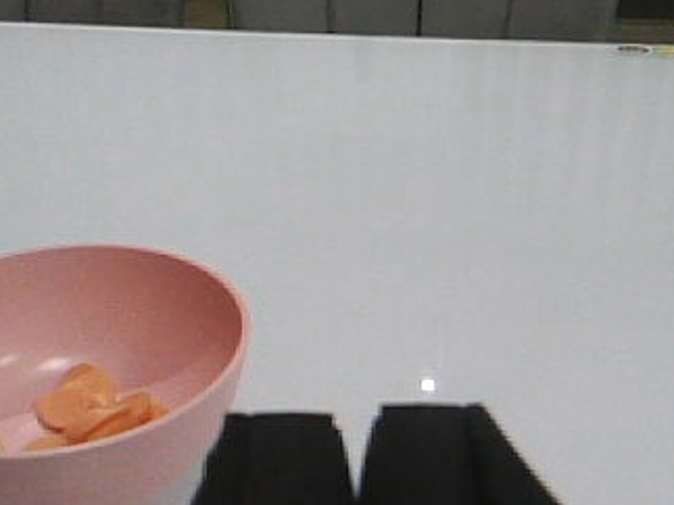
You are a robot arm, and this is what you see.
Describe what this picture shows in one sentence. A pink bowl holding a few thin orange slices sits on a shiny white table, with the dark fingers of a gripper at the bottom of the view.
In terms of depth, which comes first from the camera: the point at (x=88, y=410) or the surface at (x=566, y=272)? The point at (x=88, y=410)
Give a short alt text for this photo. Pink bowl of orange slices beside gripper
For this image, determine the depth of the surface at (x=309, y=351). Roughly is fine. About 464 millimeters
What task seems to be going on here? Possibly moving food slices into or out of a bowl
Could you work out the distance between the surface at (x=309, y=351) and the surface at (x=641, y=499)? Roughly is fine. About 154 millimeters
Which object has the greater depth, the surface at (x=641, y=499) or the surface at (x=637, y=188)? The surface at (x=637, y=188)
